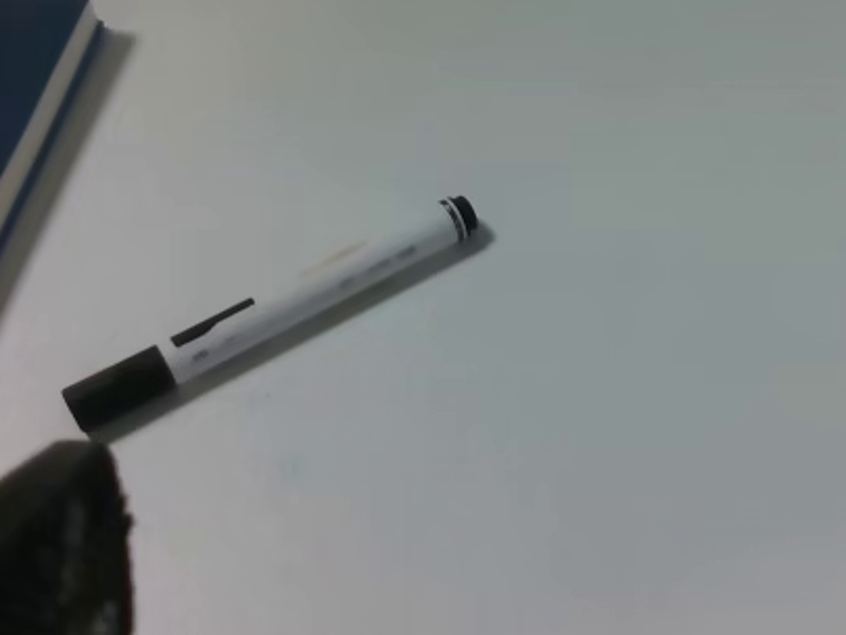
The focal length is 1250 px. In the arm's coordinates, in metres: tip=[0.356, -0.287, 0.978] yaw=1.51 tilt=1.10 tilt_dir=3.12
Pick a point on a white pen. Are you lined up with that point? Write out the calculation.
White pen: pixel (155, 372)
Where the gripper would land, going straight down: below the picture
Gap right in the picture ≈ -0.149 m
Gap up in the picture ≈ 0.165 m
Picture right, in the arm's axes = (cos(yaw), sin(yaw)) = (cos(1.51), sin(1.51)) = (0.061, 0.998)
Picture up, in the arm's axes = (-sin(yaw), cos(yaw)) = (-0.998, 0.061)
Move = gap right · picture right + gap up · picture up = -0.149 · (0.061, 0.998) + 0.165 · (-0.998, 0.061) = (-0.174, -0.139) m
New position = tip + move = (0.356, -0.287) + (-0.174, -0.139) = (0.182, -0.426) m
Distance to move = √((-0.174)² + (-0.139)²) = 0.223 m
Lined up (within 0.02 m)? 0.223 ≥ 0.02, so no
